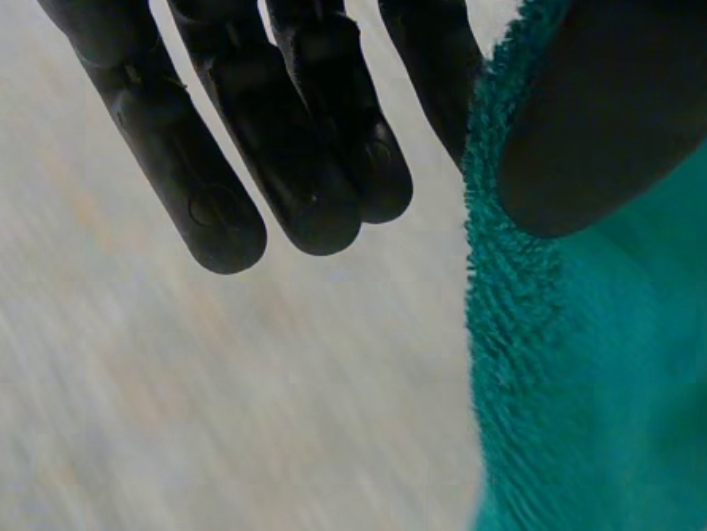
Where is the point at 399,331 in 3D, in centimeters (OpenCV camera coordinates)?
(4.3, 6.0, 57.2)

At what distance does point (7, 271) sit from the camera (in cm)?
60.3

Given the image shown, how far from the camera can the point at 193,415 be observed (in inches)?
22.37

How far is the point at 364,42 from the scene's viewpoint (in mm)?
631

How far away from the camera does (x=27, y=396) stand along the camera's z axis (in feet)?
1.90

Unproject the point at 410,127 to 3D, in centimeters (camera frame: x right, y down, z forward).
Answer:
(5.7, -13.5, 60.9)

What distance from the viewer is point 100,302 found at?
0.59 meters

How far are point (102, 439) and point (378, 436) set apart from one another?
24.6 cm

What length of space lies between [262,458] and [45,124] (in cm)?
38.8

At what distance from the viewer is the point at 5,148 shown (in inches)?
24.66

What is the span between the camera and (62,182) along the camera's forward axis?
0.62m

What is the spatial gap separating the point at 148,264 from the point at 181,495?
210 millimetres

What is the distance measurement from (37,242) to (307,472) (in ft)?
1.09

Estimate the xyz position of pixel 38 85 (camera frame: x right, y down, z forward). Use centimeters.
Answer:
(-31.3, -18.0, 63.8)

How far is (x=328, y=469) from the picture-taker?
1.814 ft

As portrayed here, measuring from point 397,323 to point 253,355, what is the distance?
0.442ft

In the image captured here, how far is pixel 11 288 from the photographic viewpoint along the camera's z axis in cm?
60.0

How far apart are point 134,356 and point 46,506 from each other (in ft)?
0.48
